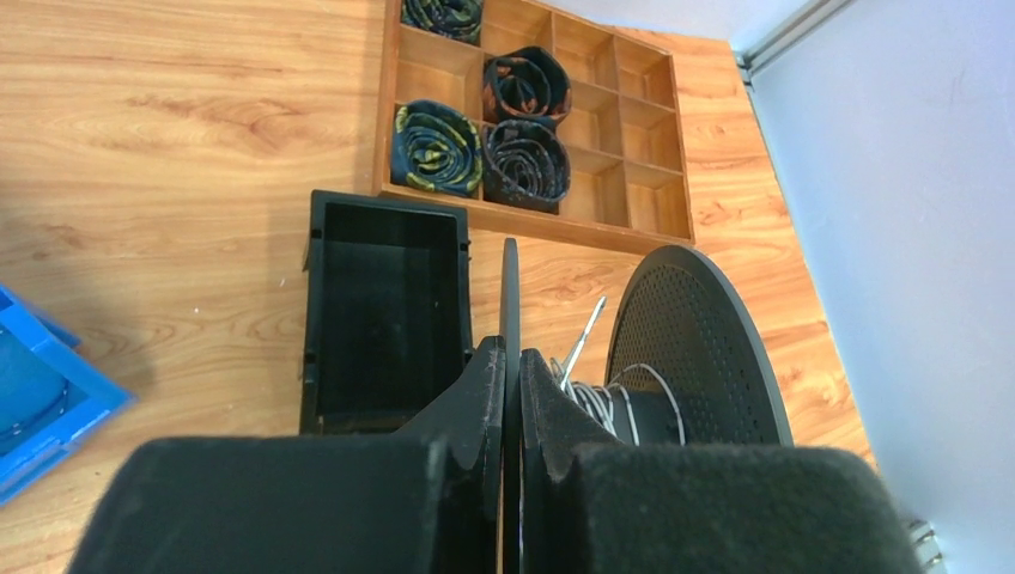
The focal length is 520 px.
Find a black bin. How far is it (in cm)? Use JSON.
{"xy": [389, 322], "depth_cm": 45.0}
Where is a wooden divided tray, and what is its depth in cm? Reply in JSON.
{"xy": [625, 206], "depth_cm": 55.0}
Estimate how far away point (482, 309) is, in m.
0.494
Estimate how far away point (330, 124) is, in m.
0.475
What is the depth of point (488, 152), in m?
0.469
